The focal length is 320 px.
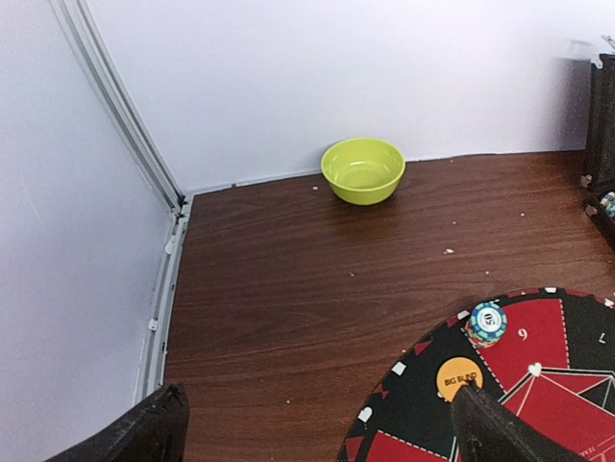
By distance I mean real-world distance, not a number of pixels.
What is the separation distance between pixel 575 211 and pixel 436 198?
0.762 ft

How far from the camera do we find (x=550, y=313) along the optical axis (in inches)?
12.03

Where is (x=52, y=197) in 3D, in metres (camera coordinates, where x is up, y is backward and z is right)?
(0.046, -0.265, -0.284)

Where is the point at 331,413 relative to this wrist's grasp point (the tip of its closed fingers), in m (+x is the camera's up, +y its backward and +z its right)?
(-0.117, -0.194, 0.013)

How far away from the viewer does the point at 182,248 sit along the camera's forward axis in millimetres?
440

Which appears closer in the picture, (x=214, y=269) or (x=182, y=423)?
(x=182, y=423)

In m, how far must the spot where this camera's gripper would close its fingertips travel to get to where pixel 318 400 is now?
0.230

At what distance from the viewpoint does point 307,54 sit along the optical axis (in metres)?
0.363

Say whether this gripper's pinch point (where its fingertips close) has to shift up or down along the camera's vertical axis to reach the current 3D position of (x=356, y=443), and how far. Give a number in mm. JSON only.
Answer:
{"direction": "down", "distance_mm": 139}

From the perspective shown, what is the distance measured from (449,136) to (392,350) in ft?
1.111

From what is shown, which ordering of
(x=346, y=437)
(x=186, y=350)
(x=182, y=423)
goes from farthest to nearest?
(x=186, y=350)
(x=346, y=437)
(x=182, y=423)

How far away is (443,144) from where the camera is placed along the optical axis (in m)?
0.475

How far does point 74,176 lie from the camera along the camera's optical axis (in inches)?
11.90

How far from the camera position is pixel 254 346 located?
0.340m

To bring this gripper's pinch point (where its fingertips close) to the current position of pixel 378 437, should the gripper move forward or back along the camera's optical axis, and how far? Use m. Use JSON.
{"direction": "forward", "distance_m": 0.171}

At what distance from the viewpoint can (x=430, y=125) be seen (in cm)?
45.0

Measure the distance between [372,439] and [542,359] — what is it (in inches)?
7.95

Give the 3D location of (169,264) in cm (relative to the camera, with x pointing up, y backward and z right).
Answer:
(-3.5, -44.0, -21.6)

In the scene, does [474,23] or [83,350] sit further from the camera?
[474,23]

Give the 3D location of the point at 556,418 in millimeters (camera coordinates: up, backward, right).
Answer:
(-183, -236, 248)

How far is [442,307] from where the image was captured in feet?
1.111

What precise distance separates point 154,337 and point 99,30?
417 millimetres

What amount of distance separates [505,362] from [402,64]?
1.254 feet

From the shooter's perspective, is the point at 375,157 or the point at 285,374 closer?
the point at 285,374

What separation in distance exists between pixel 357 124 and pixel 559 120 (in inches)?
14.33

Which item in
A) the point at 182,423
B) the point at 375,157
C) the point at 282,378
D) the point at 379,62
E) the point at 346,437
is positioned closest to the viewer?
the point at 182,423

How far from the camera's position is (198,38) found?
331 millimetres
